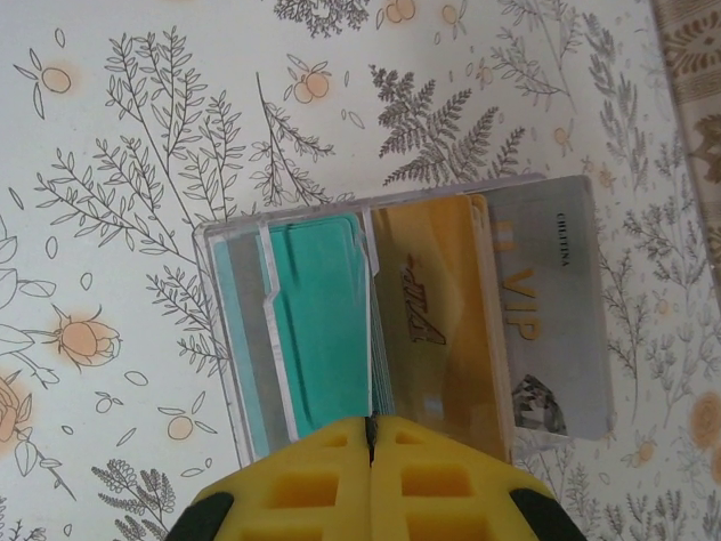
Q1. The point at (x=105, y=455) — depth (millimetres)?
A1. About 162 millimetres.

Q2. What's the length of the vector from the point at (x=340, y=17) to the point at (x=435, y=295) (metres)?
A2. About 0.128 metres.

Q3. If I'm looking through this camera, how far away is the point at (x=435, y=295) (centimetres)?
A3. About 15.3 centimetres.

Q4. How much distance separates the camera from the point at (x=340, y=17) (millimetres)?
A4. About 191 millimetres.

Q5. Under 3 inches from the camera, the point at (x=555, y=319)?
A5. No.

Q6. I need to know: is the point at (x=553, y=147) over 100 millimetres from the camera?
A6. Yes.

